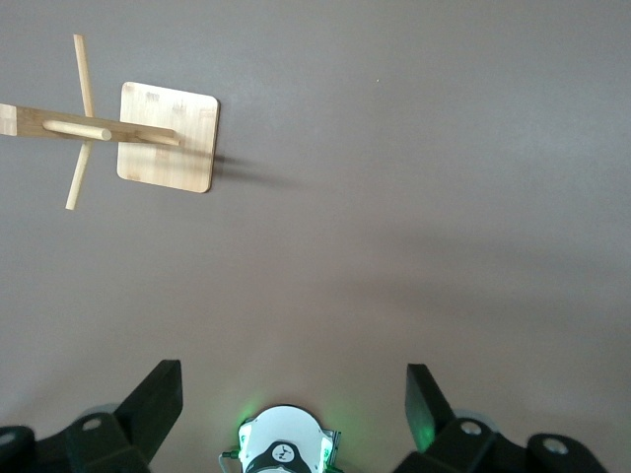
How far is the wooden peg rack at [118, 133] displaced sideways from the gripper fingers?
left by 23.3 cm
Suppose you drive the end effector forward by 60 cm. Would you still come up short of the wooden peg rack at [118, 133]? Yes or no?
no
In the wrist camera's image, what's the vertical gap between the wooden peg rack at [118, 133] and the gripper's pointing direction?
up by 16.6 cm
